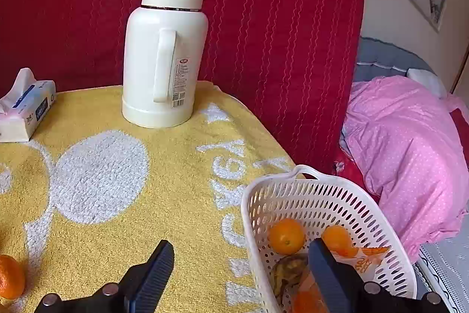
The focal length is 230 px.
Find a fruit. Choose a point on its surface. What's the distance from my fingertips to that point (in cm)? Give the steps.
Where the fingertips would meet: at (240, 242), depth ≈ 13.1 cm
Fruit: at (285, 236), depth ≈ 21.0 cm
Ahead = object depth − fingertip depth = 21.0 − 13.1 = 7.9 cm
Right of the fingertips ≈ 4.2 cm
Down from the fingertips ≈ 1.7 cm
Distance = √(ahead² + right² + down²) = √(7.9² + 4.2² + 1.7²) = 9.1 cm
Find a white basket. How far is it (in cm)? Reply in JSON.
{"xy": [331, 199], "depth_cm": 25.0}
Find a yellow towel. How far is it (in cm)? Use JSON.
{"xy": [82, 201], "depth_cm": 21.1}
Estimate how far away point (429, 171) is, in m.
0.719
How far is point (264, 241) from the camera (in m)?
0.229
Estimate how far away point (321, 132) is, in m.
1.008
